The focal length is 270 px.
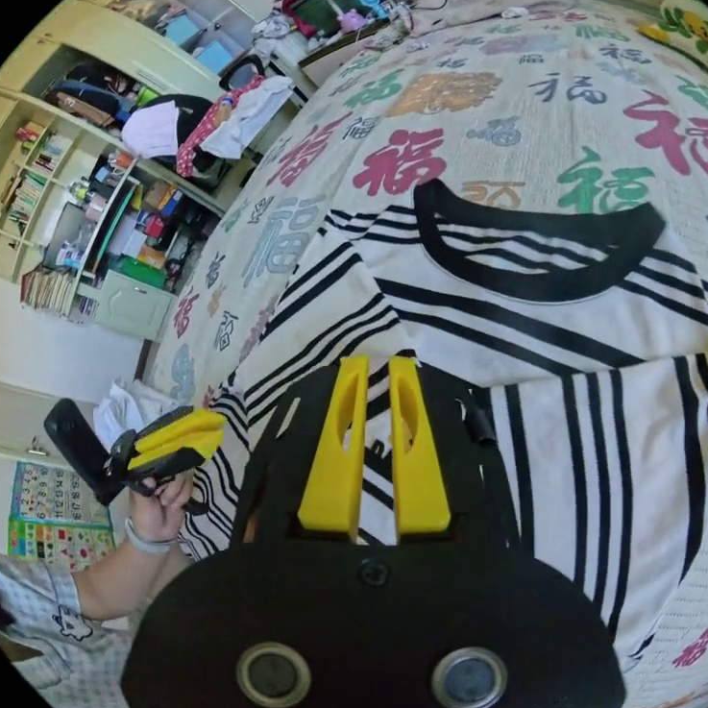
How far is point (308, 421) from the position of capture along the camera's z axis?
86 millimetres

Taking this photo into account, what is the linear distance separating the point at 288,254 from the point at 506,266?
246 mm

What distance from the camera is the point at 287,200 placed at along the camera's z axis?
14.14 inches

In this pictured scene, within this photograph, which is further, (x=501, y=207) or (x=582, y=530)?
(x=501, y=207)

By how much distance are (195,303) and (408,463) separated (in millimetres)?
515

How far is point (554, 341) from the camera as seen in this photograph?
12.8 cm

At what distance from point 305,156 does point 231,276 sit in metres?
0.236

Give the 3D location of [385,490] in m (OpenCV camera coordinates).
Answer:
(0.020, 0.091, 0.167)

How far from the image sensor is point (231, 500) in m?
0.261

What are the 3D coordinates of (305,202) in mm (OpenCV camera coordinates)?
(-67, -200, 327)

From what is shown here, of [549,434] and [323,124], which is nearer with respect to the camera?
[549,434]

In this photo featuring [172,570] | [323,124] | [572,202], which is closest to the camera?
[572,202]

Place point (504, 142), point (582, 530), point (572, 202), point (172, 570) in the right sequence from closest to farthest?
point (582, 530)
point (572, 202)
point (504, 142)
point (172, 570)

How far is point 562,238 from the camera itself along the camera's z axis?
0.441ft

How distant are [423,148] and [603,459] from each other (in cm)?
31.7

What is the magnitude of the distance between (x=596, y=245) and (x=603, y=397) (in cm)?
9.6

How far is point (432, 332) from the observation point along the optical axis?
0.173 m

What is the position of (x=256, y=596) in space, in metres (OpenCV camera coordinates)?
(-0.020, 0.047, 0.038)

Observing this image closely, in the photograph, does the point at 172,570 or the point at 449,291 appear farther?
the point at 172,570

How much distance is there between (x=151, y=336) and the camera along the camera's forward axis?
1.547 metres

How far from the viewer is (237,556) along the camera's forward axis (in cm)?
4.6

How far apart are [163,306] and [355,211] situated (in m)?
1.796

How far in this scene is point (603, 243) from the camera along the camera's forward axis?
115 mm
